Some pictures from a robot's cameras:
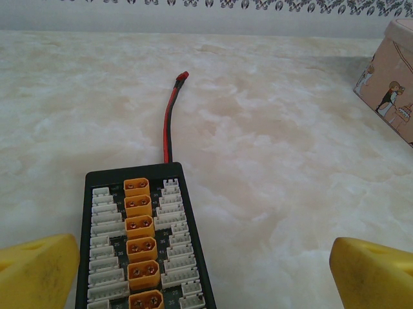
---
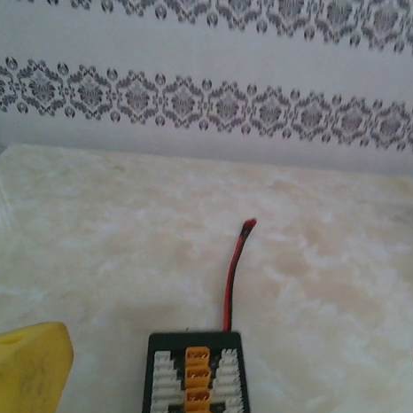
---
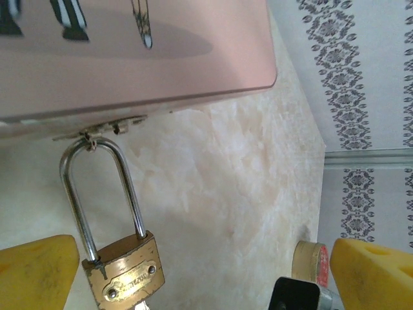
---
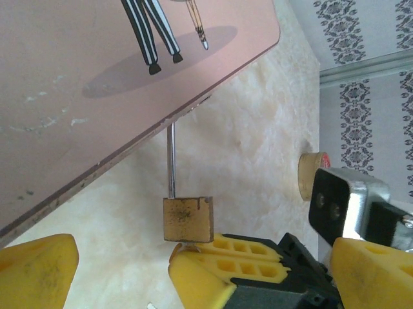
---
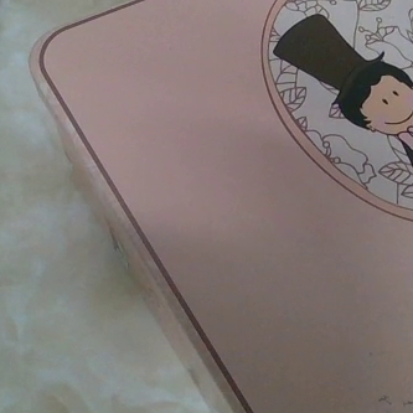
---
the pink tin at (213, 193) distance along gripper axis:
5.8 cm
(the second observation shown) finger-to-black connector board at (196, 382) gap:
15.3 cm
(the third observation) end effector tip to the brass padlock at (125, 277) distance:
3.7 cm
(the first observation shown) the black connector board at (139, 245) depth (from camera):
14.0 cm
